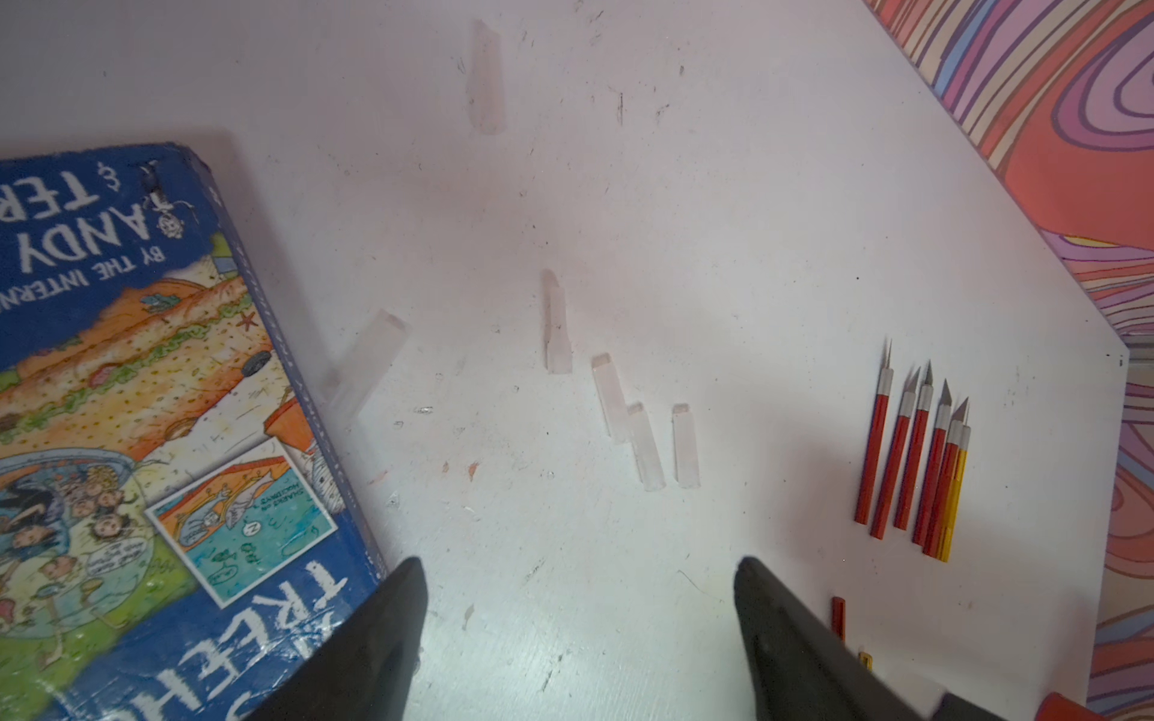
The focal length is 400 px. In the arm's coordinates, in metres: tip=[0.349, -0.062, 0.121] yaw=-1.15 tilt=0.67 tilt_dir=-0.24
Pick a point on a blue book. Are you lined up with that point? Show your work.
Blue book: at (157, 406)
Where the gripper would land, going straight down: (480, 478)
Offset right in the picture ≈ -0.105 m
Offset up in the picture ≈ 0.036 m
Picture right, in the arm's axes = (cos(yaw), sin(yaw)) = (cos(-1.15), sin(-1.15)) = (0.408, -0.913)
Picture up, in the arm's axes = (-sin(yaw), cos(yaw)) = (0.913, 0.408)
Move = offset right × picture right + offset up × picture up = -0.105 × (0.408, -0.913) + 0.036 × (0.913, 0.408) = (-0.010, 0.111) m
New position = tip + move = (0.349, -0.062) + (-0.010, 0.111) = (0.339, 0.049) m
Length of the move = √((-0.010)² + 0.111²) = 0.111 m
Lined up (within 0.02 m)? 0.111 ≥ 0.02, so no
